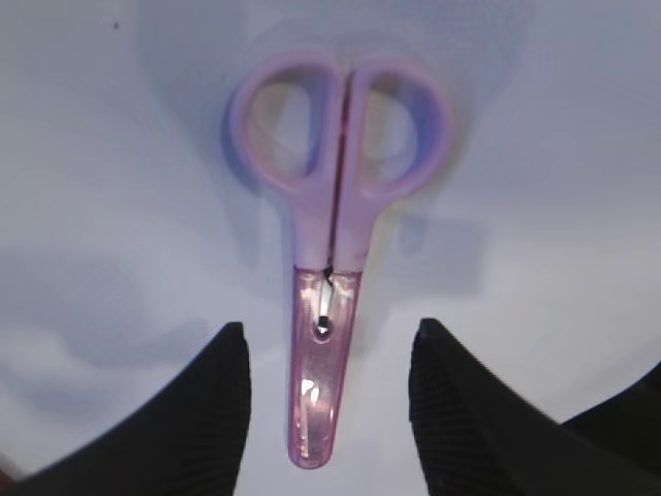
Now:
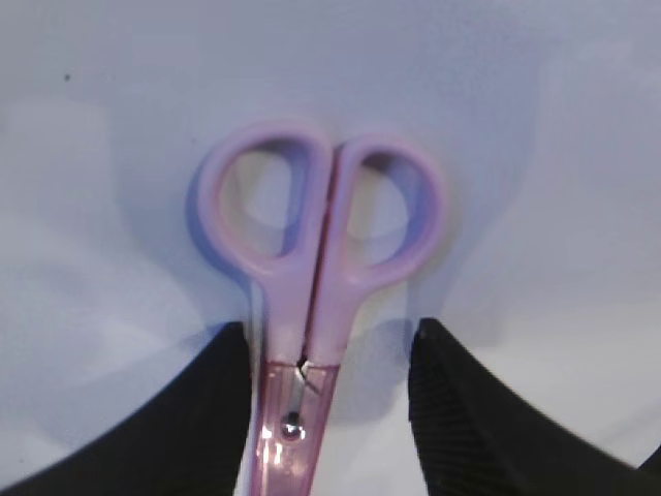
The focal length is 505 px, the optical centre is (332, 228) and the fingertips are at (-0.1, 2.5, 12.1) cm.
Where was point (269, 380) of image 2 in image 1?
[301, 287]
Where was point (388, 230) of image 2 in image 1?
[400, 150]
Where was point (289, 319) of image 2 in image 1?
[315, 232]
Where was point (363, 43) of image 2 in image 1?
out of view
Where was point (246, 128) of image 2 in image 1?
[269, 59]
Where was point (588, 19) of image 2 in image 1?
out of view
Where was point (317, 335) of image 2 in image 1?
[340, 245]
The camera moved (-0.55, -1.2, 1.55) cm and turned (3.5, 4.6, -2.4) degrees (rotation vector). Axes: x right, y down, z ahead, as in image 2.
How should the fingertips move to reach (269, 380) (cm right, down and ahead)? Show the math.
Match in image 1: (301, 287)
Lens distortion: small
Without the rotation = (301, 287) rotated by (-3.5, -4.6, 2.4) degrees = (256, 317)
Shift in y = 317 - 380 = -63 px
Pixels from centre = 317 - 228 = 89 px
Depth = (focal length * move down - pixels from centre * move ahead) / shift = (505 * (-1.2) - 89 * 1.55) / (-63) = (-606 - 137.95) / (-63) = -743.95 / (-63) = 11.8 cm
Right of the camera = (x - centre x) * depth / focal length = (269 - 332) * 11.8 / 505 = -1.5 cm
Down from the camera = (y - centre y) * depth / focal length = (380 - 228) * 11.8 / 505 = 3.6 cm
From the fingertips = (right, down, depth) - fingertips = (-1.5, 3.6, 11.8) - (-0.1, 2.5, 12.1) = (-1.4, 1.1, -0.3) cm
Between the fingers? yes
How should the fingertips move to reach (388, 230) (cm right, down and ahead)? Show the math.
Match in image 1: (400, 150)
Lens distortion: small
Without the rotation = (400, 150) rotated by (-3.5, -4.6, 2.4) degrees = (361, 184)
Shift in y = 184 - 230 = -46 px
Pixels from centre = 184 - 228 = -44 px
Depth = (focal length * move down - pixels from centre * move ahead) / shift = (505 * (-1.2) - (-44) * 1.55) / (-46) = (-606 - (-68.2)) / (-46) = -537.8 / (-46) = 11.7 cm
Right of the camera = (x - centre x) * depth / focal length = (388 - 332) * 11.7 / 505 = 1.3 cm
Down from the camera = (y - centre y) * depth / focal length = (230 - 228) * 11.7 / 505 = 0.0 cm
From the fingertips = (right, down, depth) - fingertips = (1.3, 0.0, 11.7) - (-0.1, 2.5, 12.1) = (1.4, -2.5, -0.4) cm
Between the fingers? no
